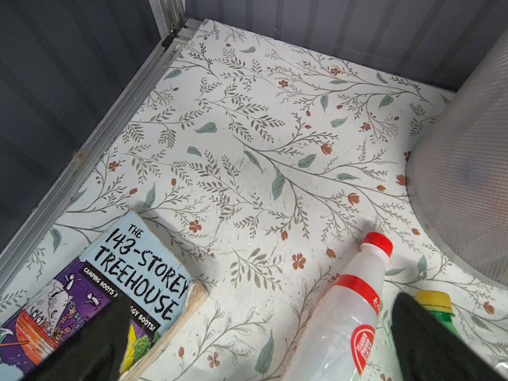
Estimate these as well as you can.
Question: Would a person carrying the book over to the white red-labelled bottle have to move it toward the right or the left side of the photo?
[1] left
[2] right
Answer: [2]

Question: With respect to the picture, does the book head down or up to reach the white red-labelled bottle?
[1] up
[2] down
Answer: [2]

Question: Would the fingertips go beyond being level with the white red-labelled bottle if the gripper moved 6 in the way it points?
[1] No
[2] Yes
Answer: [2]

